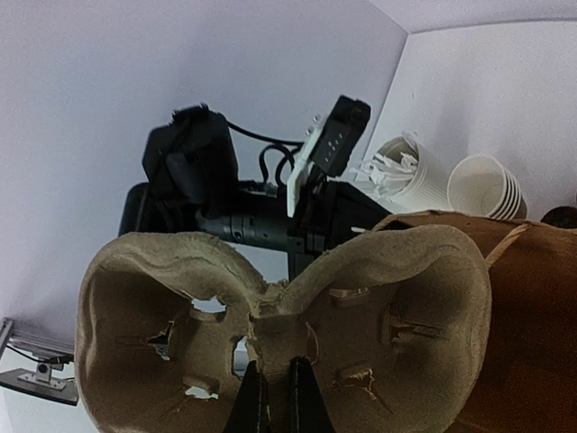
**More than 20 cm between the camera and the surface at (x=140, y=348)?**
No

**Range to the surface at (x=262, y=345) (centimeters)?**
It's roughly 8.5 cm from the lens.

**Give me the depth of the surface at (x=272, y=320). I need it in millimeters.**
About 87 mm from the camera.

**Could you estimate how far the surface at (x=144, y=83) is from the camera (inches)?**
Depth: 21.2 in.

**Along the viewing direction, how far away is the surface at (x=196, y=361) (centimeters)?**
The surface at (x=196, y=361) sits about 13.2 cm away.

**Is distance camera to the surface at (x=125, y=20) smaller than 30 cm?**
No

